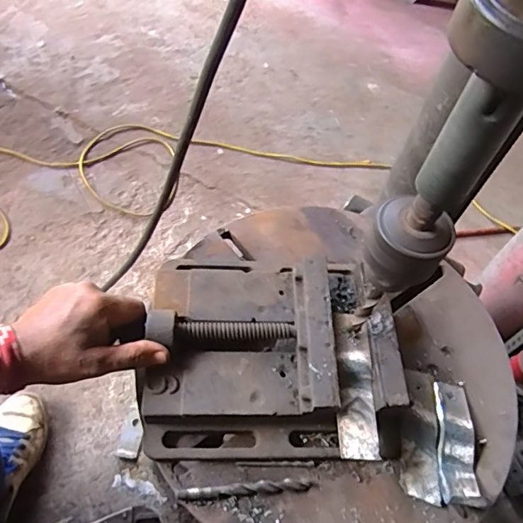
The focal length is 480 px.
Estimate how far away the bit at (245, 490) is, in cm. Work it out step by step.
Edges: (174, 496), (315, 482)
Physical size ≈ 12.2 cm
Apparent size = √((315 - 174)² + (496 - 482)²) = 142 px
Distance = focal length × physical size / apparent size = 480 × 12.2 / 142 = 41.2 cm
